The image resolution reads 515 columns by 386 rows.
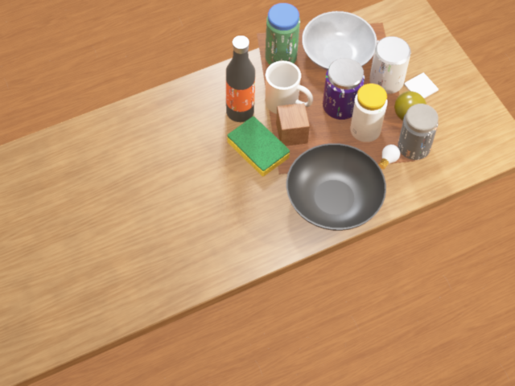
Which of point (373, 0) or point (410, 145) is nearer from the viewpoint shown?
point (410, 145)

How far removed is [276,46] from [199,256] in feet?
1.597

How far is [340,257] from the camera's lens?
3.102 m

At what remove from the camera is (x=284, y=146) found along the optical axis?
85.00 inches

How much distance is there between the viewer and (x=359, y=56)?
2.305m

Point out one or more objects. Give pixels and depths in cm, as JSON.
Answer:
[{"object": "tile", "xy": [422, 85], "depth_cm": 227.3}]

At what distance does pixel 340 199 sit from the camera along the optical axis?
6.977 feet

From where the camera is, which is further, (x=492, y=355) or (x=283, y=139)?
(x=492, y=355)

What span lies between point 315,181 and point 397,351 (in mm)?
975

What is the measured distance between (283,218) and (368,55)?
1.419 feet

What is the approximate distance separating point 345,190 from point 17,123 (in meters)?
1.519

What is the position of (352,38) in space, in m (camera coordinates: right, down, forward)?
(0.210, -0.341, 2.329)

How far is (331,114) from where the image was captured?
2.215 meters

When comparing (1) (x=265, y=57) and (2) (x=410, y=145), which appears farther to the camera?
(1) (x=265, y=57)

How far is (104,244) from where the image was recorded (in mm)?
2069

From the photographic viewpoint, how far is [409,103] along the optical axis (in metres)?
2.176

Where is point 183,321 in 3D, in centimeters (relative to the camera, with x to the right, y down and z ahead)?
(-21.0, 36.3, 299.0)

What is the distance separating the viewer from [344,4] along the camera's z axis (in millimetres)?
3588
